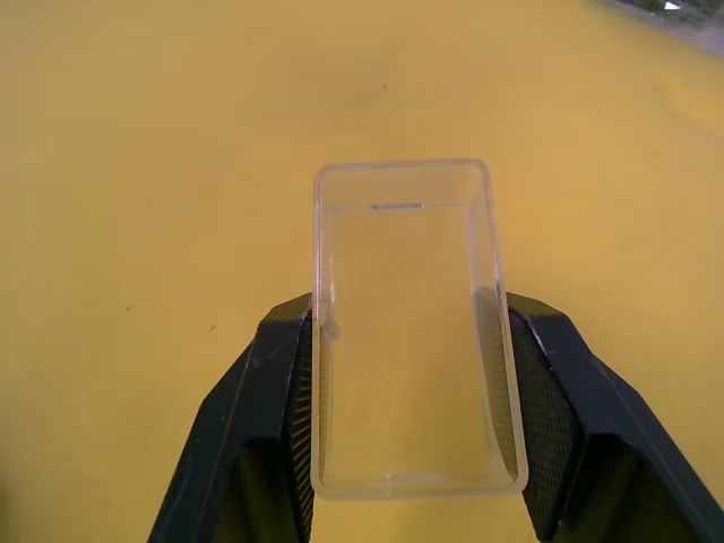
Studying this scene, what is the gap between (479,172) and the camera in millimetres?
107

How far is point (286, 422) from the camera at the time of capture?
0.06m

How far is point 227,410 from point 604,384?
54mm

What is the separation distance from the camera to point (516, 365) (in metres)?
0.08

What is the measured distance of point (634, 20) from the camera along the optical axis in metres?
0.18

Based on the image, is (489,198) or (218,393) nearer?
(218,393)

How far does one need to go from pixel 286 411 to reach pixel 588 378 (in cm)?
4.4

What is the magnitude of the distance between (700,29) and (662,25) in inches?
0.55

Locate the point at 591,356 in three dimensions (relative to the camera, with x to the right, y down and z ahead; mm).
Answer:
(35, 14, 68)

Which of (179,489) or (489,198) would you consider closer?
(179,489)

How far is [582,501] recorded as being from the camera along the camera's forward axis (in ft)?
0.20

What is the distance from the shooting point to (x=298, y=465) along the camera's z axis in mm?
65

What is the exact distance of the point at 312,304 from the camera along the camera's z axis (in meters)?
0.09

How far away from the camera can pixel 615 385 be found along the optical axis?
0.06 metres

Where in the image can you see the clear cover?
(406, 328)

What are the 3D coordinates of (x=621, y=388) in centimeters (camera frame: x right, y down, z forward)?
(3.7, 1.7, 6.3)
